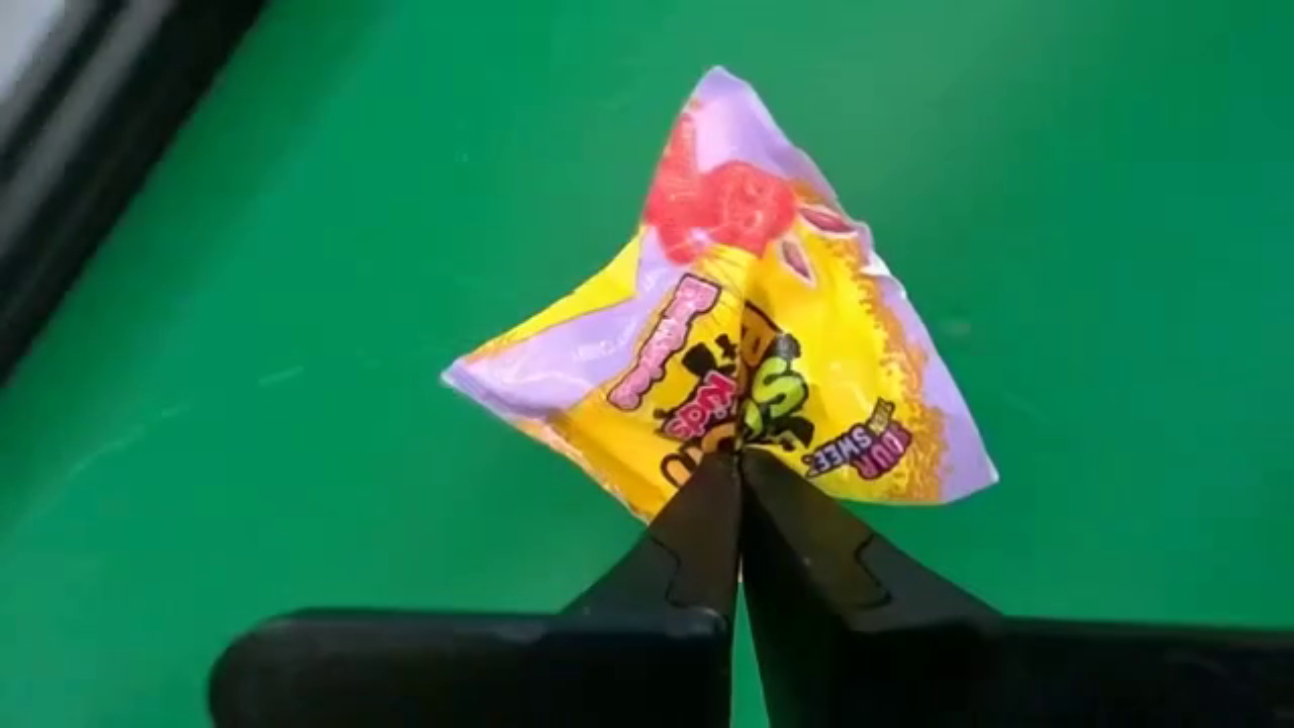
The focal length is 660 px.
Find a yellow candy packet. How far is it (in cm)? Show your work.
Pixel: (738, 346)
Opposite edges: (640, 518), (876, 248)
Size in the image = √((876 - 640)² + (518 - 248)²) = 359 px
Actual size ≈ 5.7 cm
Depth = focal length · actual size / size in the image = 660 · 5.7 / 359 = 10.5 cm
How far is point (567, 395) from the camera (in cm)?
10.3
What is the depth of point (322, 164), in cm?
14.1
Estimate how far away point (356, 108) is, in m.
0.140
